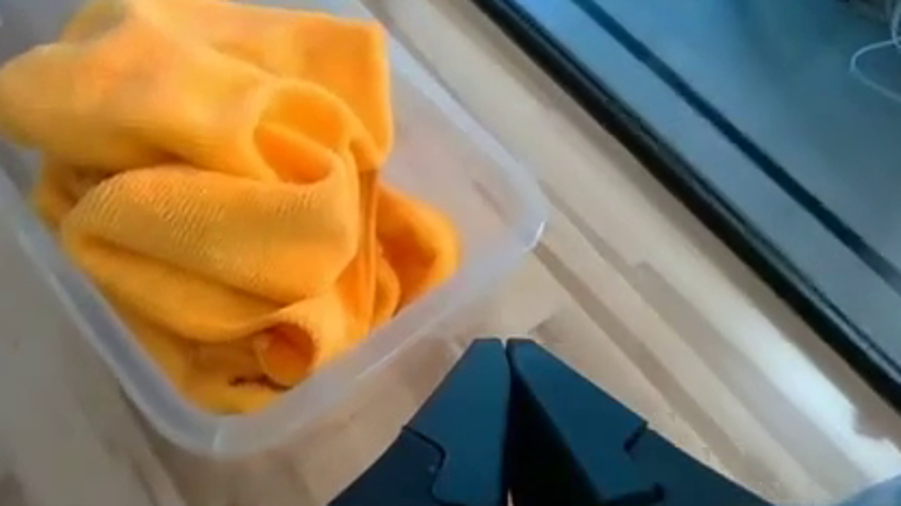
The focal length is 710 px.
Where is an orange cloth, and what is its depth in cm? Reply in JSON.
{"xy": [198, 107], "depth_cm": 25.5}
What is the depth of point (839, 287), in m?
1.78
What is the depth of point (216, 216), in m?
0.24
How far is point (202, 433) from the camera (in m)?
0.23
